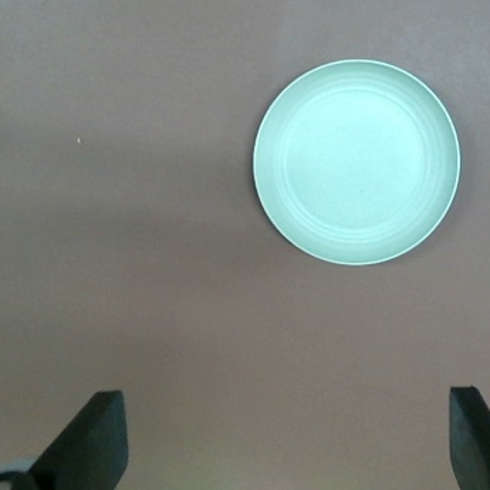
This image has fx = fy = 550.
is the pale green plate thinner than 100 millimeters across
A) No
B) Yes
A
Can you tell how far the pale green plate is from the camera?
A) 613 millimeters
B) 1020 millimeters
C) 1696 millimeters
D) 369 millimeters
A
